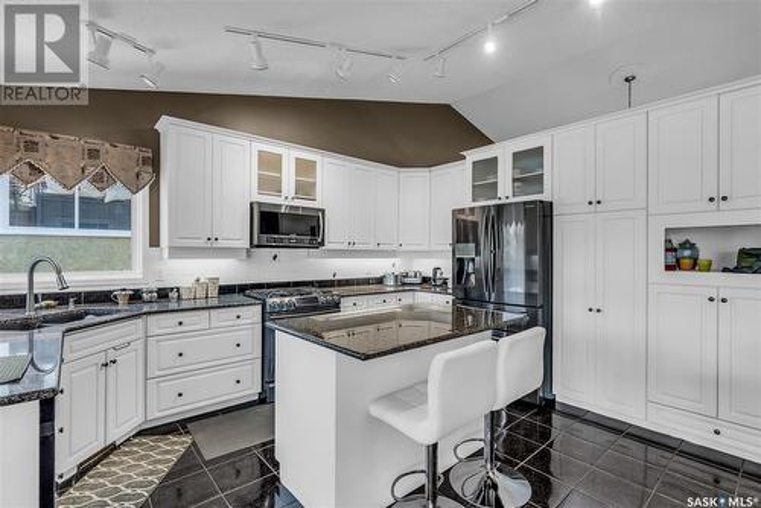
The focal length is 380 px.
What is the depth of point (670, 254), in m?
2.961
